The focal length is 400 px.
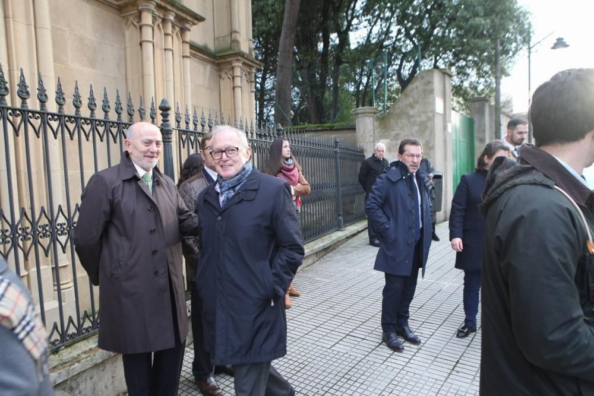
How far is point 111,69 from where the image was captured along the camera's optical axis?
606 centimetres

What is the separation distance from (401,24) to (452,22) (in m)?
2.13

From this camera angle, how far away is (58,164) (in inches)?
171

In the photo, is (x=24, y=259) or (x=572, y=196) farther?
(x=24, y=259)

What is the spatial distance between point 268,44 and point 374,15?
494 centimetres

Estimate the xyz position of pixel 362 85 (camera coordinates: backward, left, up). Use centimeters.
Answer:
(-1568, -255, 439)

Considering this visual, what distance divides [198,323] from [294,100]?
39.9 ft

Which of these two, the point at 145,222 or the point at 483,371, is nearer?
the point at 483,371

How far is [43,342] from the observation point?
86 centimetres

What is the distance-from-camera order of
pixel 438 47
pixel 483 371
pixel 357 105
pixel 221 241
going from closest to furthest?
pixel 483 371
pixel 221 241
pixel 357 105
pixel 438 47

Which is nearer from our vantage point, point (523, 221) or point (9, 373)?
point (9, 373)

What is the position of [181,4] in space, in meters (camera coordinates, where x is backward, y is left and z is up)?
(-6.64, 1.90, 3.19)

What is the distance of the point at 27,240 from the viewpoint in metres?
2.73

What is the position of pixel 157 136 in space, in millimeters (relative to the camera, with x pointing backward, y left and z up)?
(-2535, 879, 384)

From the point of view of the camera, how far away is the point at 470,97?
65.3ft

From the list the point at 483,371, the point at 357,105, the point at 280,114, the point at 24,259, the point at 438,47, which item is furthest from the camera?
the point at 438,47

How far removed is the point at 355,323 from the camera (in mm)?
4281

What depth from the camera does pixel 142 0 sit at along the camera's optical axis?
5.96 metres

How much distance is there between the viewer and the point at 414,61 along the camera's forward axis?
1783cm

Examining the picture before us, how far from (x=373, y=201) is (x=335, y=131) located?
24.8 ft

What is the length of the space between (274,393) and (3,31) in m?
4.35

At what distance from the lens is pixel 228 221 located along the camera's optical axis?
2.24m

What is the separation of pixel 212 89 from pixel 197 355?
279 inches
